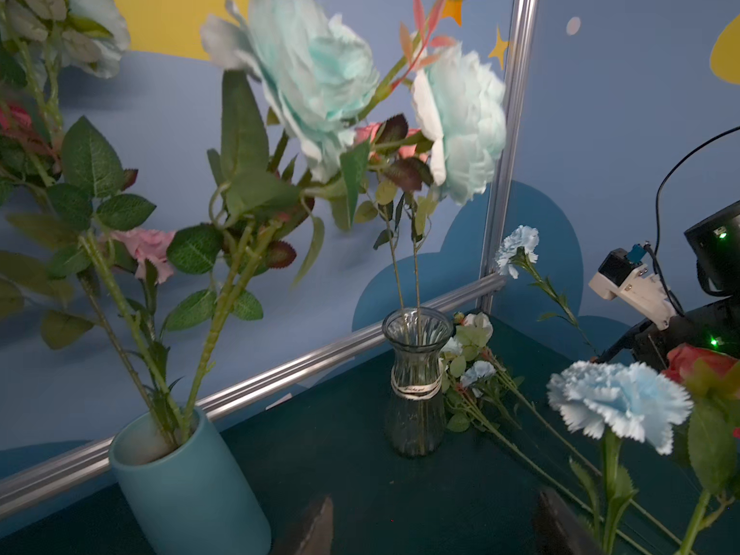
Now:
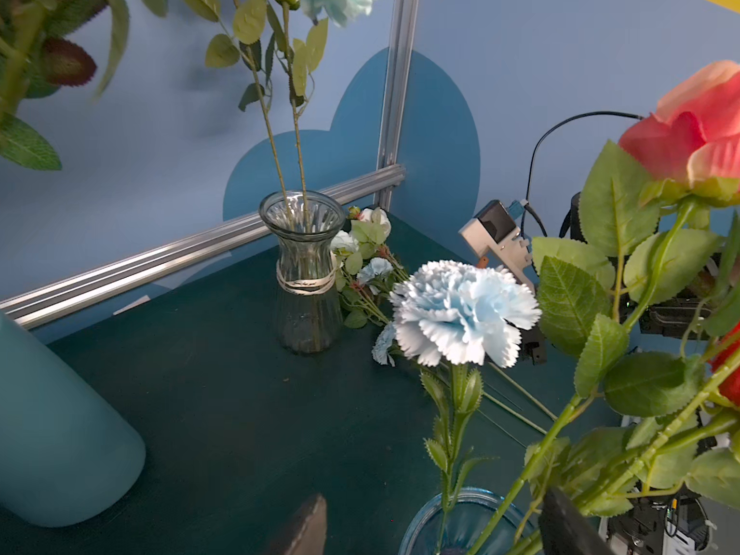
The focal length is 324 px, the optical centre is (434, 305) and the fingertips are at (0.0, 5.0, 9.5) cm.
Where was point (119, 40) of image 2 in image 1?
[317, 244]
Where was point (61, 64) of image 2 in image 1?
[276, 255]
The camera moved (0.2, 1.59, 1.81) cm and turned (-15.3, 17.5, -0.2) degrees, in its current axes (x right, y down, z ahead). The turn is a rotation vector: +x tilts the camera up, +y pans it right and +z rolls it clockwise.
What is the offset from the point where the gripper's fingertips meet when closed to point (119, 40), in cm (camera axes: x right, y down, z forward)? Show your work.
Same point in image 1: (317, 244)
Lens distortion: small, but non-square pixels can throw off triangulation
Estimated depth ≈ 11.3 cm
Right of the camera ≈ -11.0 cm
Down from the camera ≈ -8.7 cm
Offset = (right, down, depth) - fingertips = (-11.0, -8.7, 11.3) - (0.0, 5.0, 9.5) = (-11.0, -13.7, 1.8) cm
If I closed now, would that point be between the fingertips? no
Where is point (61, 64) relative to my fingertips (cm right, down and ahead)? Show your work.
Same point in image 1: (276, 255)
Lens distortion: small, but non-square pixels can throw off triangulation
Estimated depth ≈ 13.6 cm
Right of the camera ≈ -15.6 cm
Down from the camera ≈ -9.6 cm
Offset = (right, down, depth) - fingertips = (-15.6, -9.6, 13.6) - (0.0, 5.0, 9.5) = (-15.6, -14.6, 4.1) cm
If I closed now, would that point be between the fingertips? no
